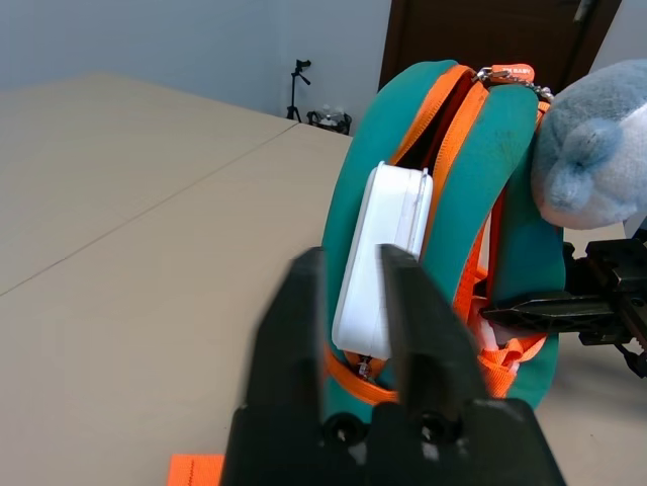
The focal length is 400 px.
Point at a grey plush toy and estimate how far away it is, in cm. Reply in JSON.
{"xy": [589, 161], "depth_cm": 17.4}
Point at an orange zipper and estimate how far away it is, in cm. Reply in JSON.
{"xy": [448, 80], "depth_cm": 21.0}
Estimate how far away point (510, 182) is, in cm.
20.9
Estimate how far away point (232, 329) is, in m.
0.371
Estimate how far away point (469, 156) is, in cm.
18.8
